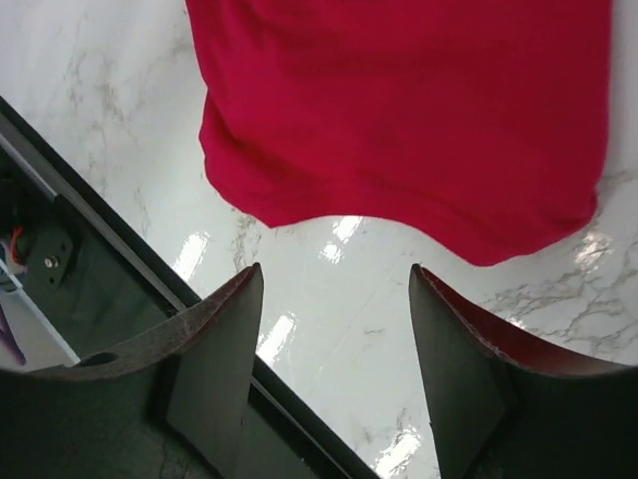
Right now, the crimson red t-shirt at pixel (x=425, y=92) is 112 mm from the gripper tips.
